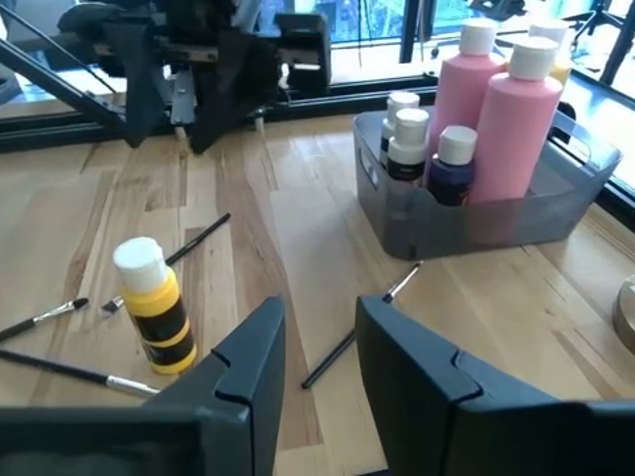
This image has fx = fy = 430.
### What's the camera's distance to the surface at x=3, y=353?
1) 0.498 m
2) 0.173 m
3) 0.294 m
3

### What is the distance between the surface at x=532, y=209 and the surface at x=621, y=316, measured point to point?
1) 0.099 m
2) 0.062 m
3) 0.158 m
1

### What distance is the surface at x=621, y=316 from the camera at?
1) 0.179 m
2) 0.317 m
2

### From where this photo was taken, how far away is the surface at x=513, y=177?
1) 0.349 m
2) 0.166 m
1

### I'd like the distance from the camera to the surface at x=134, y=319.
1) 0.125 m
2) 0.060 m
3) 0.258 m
3

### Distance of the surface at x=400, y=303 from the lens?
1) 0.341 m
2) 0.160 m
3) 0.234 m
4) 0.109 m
1

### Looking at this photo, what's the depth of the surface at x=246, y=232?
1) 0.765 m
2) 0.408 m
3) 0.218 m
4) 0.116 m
2

